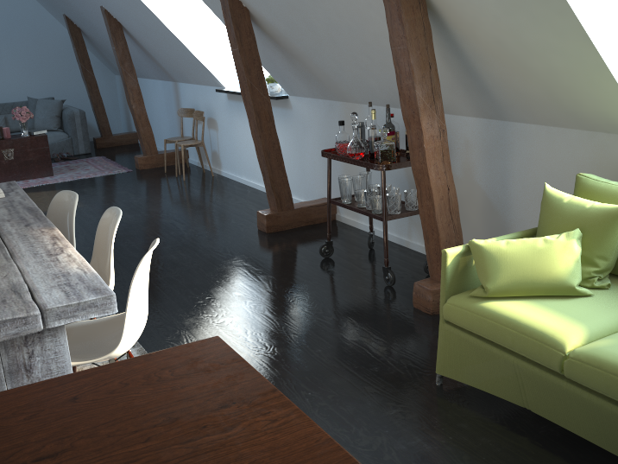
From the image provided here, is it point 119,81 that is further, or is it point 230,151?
point 119,81

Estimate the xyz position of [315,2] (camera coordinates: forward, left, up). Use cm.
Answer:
(460, -4, 138)

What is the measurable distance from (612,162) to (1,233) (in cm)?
278

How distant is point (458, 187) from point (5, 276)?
2.86 meters

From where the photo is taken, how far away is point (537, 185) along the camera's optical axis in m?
4.09

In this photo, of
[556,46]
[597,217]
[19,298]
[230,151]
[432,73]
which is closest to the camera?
[19,298]

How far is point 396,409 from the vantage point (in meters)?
3.14

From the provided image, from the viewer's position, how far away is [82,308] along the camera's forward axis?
2363mm

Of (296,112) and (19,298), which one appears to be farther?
(296,112)

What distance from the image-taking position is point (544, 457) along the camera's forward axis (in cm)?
275

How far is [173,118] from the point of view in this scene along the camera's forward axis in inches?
374

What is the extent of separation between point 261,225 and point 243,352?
88.2 inches

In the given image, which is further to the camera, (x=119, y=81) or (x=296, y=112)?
(x=119, y=81)

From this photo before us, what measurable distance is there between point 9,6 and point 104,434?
1086 centimetres

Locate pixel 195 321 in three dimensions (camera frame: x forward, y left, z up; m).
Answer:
(4.23, 0.63, -0.50)

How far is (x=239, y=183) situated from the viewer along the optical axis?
780 centimetres

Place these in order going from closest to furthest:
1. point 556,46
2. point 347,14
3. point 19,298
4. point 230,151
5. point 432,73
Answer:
1. point 19,298
2. point 556,46
3. point 432,73
4. point 347,14
5. point 230,151

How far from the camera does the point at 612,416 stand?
2.51 meters

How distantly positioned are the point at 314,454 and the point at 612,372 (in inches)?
63.4

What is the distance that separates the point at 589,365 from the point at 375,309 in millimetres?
1763

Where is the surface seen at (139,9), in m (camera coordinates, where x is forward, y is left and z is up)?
(7.51, 1.67, 2.18)

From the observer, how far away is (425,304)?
4.11 metres

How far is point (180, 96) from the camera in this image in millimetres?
9069
